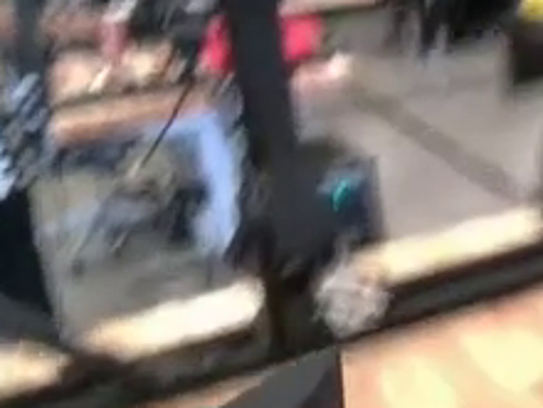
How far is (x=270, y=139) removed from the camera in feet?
2.187

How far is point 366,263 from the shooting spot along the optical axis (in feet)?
2.864

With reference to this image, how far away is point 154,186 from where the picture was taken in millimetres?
3762

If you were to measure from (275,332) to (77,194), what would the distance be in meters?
3.333

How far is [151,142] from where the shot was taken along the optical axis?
225.4 centimetres

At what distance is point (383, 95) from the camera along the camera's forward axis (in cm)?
532.9

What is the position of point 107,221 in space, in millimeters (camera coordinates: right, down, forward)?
(-685, 82, 3793)

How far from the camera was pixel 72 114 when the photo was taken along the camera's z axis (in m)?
2.235

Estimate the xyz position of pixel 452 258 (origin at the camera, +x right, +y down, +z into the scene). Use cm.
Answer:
(19.6, 5.8, 85.7)

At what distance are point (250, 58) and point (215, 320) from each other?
30.5 cm

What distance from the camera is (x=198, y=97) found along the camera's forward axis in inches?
88.42

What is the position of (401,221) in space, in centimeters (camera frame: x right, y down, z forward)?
(55.7, 7.2, 343.0)

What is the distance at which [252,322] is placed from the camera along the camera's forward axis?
815 mm

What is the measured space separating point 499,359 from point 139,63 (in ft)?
6.217

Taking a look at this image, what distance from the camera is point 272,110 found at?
2.158ft

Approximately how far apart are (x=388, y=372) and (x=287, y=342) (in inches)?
3.94

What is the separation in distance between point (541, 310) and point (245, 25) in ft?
1.240
